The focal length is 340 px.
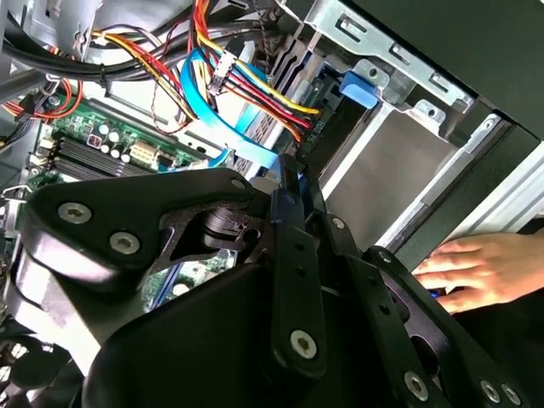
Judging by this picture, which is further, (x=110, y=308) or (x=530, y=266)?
(x=530, y=266)

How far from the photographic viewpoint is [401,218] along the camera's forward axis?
0.178 m

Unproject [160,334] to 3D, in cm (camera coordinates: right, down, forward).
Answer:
(-2.0, 2.4, 6.2)

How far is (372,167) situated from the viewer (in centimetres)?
26.3

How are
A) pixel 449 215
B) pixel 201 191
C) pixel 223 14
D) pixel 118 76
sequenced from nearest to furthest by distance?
pixel 201 191 → pixel 449 215 → pixel 223 14 → pixel 118 76

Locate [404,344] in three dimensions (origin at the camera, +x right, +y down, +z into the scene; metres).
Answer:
(0.030, 0.032, 0.076)

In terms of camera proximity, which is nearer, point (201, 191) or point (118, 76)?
point (201, 191)

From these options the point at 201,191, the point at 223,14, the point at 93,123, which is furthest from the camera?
the point at 93,123

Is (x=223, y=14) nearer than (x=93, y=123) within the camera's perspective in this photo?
Yes

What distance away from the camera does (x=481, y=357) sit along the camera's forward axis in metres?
0.089

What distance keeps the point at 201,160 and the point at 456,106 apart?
8.64 inches

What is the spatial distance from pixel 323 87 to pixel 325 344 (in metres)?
0.122

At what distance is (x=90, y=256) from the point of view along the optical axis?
6.4 cm

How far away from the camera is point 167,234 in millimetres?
91

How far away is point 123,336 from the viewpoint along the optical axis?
0.192ft

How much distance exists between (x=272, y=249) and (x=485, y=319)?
1.816 ft

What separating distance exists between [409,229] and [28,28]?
261 mm

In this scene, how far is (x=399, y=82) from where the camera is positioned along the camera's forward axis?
156 millimetres

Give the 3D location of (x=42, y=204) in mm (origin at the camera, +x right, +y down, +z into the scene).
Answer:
(-47, 0, 68)

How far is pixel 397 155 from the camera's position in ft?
0.775

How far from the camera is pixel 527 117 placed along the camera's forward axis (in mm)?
146

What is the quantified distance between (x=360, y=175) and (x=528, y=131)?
133 mm

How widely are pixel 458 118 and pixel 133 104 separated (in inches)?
9.98
